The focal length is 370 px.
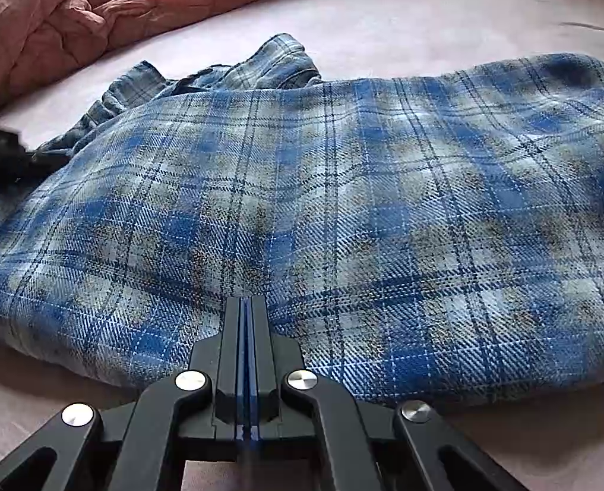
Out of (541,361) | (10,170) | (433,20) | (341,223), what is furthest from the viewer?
(433,20)

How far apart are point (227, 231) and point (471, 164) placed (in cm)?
9.7

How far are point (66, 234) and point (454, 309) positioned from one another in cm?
14.9

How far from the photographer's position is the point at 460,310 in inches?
3.69

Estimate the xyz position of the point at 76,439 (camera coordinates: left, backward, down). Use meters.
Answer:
(0.040, -0.051, 0.038)

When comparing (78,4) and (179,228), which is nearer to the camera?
(179,228)

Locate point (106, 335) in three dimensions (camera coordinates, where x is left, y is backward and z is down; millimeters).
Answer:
(63, -106, 31)

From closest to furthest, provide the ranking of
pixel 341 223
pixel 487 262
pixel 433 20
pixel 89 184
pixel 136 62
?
1. pixel 487 262
2. pixel 341 223
3. pixel 89 184
4. pixel 433 20
5. pixel 136 62

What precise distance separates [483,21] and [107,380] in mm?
505

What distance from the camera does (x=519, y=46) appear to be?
0.937 feet

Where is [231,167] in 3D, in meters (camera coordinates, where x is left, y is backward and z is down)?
(0.032, -0.160, -0.035)

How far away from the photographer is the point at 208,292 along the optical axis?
121 mm

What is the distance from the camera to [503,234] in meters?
0.10

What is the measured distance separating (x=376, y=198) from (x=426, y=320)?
51 millimetres

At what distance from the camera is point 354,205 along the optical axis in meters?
0.13

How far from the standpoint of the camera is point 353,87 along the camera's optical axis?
19.6 centimetres

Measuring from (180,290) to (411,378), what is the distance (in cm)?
8.0

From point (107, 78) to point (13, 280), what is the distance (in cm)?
42.8

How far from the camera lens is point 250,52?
376 mm

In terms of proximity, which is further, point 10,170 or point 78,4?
point 78,4

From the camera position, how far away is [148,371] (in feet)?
0.33

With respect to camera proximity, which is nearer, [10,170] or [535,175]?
[535,175]

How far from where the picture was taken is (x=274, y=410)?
0.246ft
